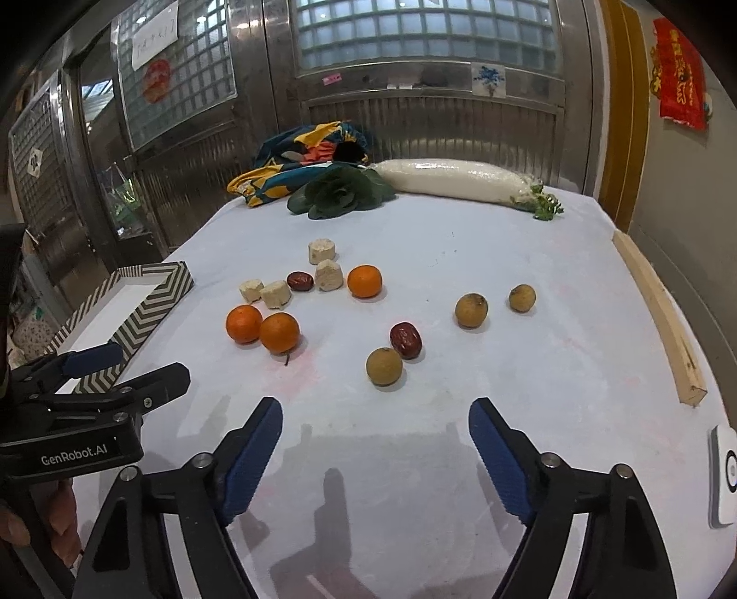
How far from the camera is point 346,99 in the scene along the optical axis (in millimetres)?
520

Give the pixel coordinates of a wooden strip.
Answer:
(659, 314)

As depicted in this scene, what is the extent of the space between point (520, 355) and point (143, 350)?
0.373m

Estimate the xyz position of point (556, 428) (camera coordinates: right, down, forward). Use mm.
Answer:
(123, 67, 150)

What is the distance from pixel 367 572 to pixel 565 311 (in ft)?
0.865

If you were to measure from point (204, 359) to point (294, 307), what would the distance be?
100 millimetres

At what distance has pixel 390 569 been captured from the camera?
107mm

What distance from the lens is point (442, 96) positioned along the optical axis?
1.537ft

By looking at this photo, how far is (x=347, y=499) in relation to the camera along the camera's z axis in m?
0.139

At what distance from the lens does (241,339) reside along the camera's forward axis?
0.227m

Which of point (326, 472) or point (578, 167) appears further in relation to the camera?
point (578, 167)

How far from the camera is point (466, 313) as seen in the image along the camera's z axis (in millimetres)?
214

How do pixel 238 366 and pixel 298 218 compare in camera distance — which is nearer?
pixel 238 366

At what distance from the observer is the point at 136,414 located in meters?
0.087

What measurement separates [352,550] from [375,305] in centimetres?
19.7

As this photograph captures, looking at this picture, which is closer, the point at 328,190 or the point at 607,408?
the point at 607,408

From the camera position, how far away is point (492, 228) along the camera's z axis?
355 millimetres

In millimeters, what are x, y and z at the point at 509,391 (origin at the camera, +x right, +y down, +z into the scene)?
(97, 45, 178)
